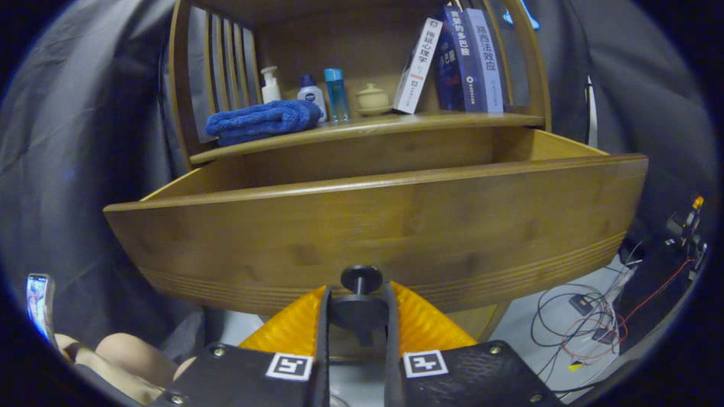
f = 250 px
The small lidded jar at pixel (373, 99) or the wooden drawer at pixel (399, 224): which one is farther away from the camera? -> small lidded jar
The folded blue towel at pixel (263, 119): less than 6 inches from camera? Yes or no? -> No.
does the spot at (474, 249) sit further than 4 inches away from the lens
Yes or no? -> Yes.
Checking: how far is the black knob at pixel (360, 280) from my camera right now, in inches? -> 5.9
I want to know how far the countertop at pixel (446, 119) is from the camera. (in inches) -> 11.4
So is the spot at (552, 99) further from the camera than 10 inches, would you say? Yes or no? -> Yes.
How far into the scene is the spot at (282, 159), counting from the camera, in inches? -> 17.1
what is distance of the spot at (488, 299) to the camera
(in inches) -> 6.8
